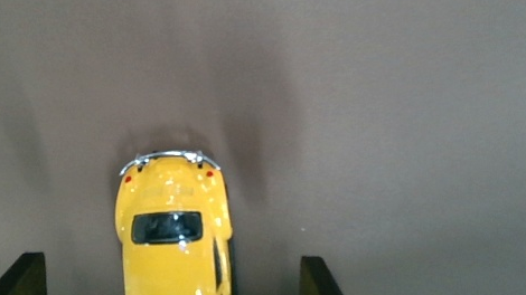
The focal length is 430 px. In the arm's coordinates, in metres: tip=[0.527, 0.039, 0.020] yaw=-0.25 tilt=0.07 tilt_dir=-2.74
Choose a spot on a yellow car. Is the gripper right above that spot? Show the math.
Yellow car: at (174, 228)
Going straight down, the gripper lands at: (176, 265)
Offset right in the image ≈ 0.001 m
Offset up in the image ≈ 0.018 m
Image right, in the arm's axes = (cos(yaw), sin(yaw)) = (cos(-0.25), sin(-0.25)) = (0.969, -0.247)
Image up, in the arm's axes = (-sin(yaw), cos(yaw)) = (0.247, 0.969)
Move = offset right * image right + offset up * image up = 0.001 * (0.969, -0.247) + 0.018 * (0.247, 0.969) = (0.005, 0.017) m
Target = tip + move = (0.527, 0.039) + (0.005, 0.017) = (0.532, 0.056) m
Distance to move = sqrt(0.005^2 + 0.017^2) = 0.018 m
Lined up (within 0.02 m)? 0.018 < 0.02, so yes
